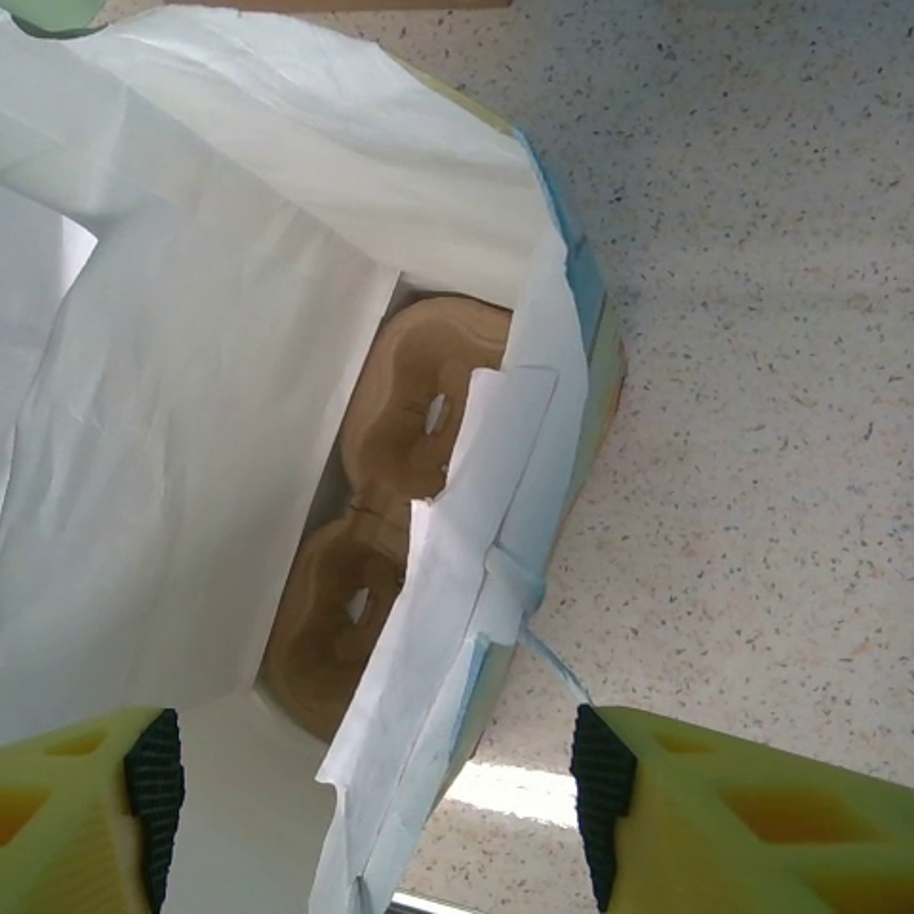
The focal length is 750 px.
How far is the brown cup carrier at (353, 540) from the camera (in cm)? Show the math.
True size ~ 21.2 cm
Edges: (281, 705), (461, 297)
Size in the image = sqrt((461 - 281)**2 + (705 - 297)**2) = 446 px
Distance from the camera = focal length * true size / size in the image = 750 * 21.2 / 446 = 35.7 cm
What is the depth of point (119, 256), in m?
0.212
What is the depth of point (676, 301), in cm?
34.4
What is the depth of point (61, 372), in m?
0.212
